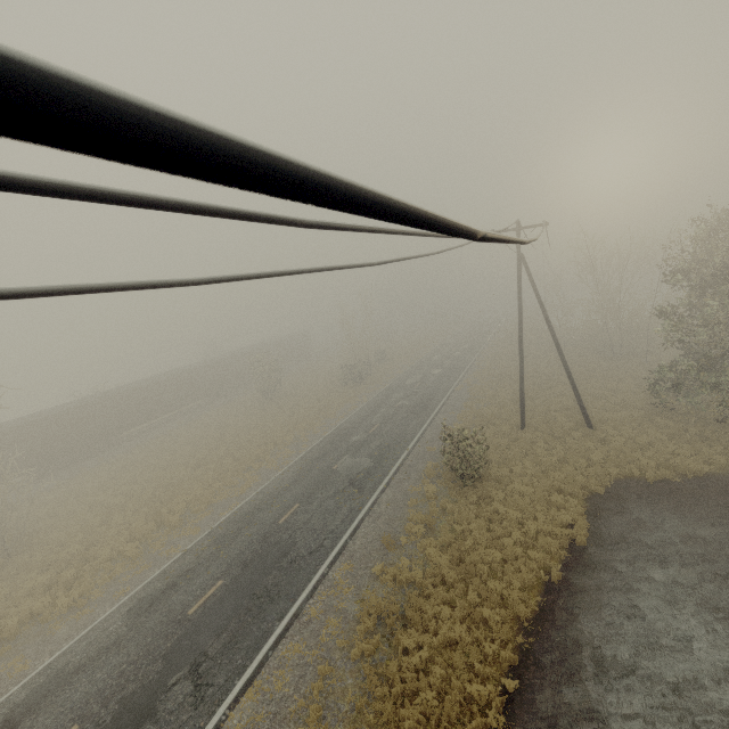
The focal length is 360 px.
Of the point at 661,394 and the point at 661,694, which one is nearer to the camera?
the point at 661,694

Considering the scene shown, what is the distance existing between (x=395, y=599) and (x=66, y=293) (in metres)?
13.3

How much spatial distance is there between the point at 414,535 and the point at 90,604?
1344 centimetres

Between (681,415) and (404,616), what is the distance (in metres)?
18.9

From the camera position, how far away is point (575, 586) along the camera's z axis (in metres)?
11.8

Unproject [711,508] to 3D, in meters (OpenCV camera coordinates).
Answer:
(13.23, 5.50, 13.91)

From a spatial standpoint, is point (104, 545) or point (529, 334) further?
point (529, 334)

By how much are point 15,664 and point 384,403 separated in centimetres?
2470

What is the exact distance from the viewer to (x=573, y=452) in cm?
1909

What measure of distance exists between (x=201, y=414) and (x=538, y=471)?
34626 mm

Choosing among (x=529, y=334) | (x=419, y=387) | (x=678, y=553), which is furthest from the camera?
(x=529, y=334)

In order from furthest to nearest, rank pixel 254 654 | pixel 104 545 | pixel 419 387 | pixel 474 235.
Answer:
1. pixel 419 387
2. pixel 104 545
3. pixel 254 654
4. pixel 474 235

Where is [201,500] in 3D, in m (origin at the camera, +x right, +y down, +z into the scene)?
(-9.61, 8.01, 21.44)

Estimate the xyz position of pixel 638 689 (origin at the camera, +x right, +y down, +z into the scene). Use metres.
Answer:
(6.66, 7.91, 8.87)

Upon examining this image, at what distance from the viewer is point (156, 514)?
19891 millimetres

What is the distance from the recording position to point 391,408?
30297 mm

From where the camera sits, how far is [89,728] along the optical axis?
9773mm

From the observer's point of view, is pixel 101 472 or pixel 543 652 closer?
pixel 543 652

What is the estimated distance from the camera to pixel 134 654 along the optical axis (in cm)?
1176

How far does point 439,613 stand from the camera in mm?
11570

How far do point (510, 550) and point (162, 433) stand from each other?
34003 mm

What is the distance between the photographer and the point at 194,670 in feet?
35.7

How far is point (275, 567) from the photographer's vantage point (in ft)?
47.5
